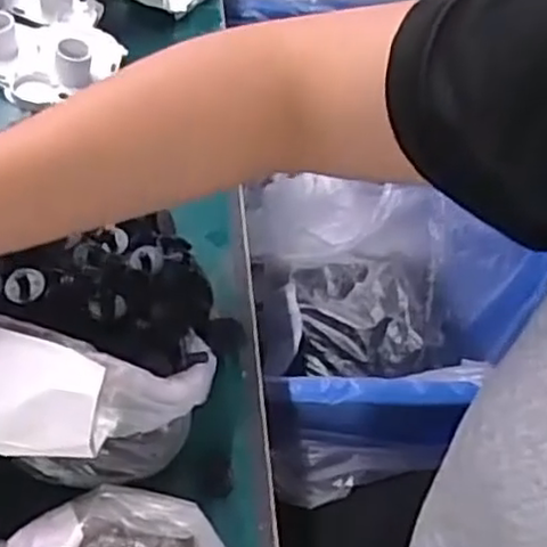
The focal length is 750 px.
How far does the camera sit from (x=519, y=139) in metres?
0.279

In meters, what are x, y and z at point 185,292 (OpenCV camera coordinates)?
(-0.053, 0.010, 0.432)

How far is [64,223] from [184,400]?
0.097m

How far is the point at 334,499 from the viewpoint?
0.591 metres

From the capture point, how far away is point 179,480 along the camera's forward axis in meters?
0.379

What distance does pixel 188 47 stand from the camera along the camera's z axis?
1.127 ft

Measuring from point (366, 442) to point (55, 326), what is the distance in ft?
1.146

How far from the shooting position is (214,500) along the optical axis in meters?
0.379

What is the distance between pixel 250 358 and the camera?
432 millimetres

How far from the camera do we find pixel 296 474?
600mm

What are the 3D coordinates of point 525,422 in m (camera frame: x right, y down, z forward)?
(0.089, 0.053, 0.292)

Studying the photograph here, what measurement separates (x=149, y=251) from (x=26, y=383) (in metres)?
0.135

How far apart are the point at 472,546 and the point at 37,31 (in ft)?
1.486

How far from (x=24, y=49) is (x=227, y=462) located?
13.28 inches

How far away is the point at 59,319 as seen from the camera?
0.348m

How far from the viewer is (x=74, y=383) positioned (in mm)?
310

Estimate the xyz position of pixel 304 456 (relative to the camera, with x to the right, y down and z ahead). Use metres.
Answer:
(0.020, 0.140, 0.605)
